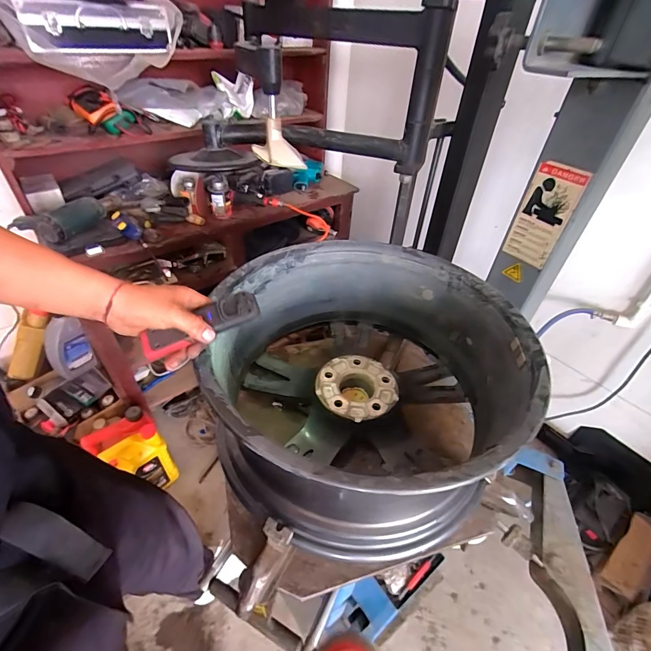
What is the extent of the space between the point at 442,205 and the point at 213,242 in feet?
2.653

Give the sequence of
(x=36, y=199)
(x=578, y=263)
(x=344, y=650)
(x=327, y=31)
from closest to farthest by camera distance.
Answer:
1. (x=344, y=650)
2. (x=327, y=31)
3. (x=36, y=199)
4. (x=578, y=263)

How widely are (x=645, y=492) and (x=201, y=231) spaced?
1.763 meters

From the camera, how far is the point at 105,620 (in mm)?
432

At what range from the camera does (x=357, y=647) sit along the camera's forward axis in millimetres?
351

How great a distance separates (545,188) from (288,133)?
0.619 m

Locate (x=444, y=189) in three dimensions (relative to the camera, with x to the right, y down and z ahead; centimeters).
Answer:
(37.7, -43.0, 112.1)

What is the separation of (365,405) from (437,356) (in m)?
0.237

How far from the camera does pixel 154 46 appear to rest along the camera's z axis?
0.908m

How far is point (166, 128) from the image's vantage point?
1.089 metres

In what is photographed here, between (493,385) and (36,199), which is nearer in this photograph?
(493,385)

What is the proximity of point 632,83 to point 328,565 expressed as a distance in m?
0.906

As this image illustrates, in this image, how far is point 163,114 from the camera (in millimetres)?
1133

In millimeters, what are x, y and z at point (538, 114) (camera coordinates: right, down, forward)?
(573, -567, 955)

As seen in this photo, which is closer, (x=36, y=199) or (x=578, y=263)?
(x=36, y=199)

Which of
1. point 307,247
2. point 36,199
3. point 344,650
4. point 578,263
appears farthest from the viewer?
point 578,263

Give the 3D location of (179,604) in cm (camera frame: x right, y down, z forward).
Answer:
(-43.7, 83.4, 106.1)

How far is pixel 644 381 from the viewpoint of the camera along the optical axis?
1.158m

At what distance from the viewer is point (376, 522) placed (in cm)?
49.5

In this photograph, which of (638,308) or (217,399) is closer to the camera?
(217,399)

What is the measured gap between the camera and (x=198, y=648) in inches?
39.16

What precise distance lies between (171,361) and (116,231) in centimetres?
70.7

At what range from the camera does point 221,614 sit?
1.044 meters
